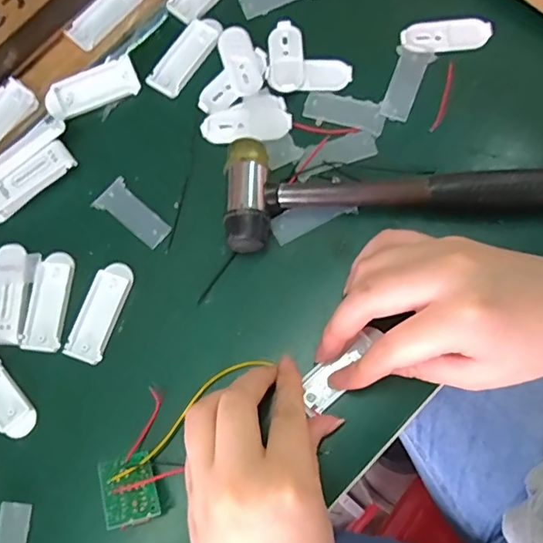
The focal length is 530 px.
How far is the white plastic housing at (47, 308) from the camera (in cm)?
29.9
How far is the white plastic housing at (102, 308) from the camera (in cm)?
29.5
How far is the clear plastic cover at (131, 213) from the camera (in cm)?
30.8
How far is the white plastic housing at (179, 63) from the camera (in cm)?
32.4
